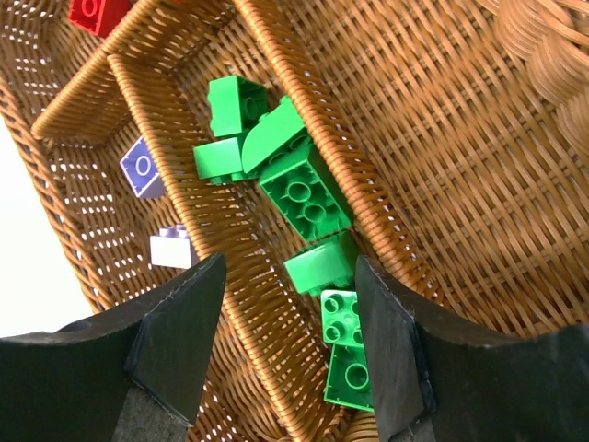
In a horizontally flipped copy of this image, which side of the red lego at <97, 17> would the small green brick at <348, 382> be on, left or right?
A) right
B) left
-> B
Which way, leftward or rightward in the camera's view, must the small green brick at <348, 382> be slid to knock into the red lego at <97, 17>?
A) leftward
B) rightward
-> A
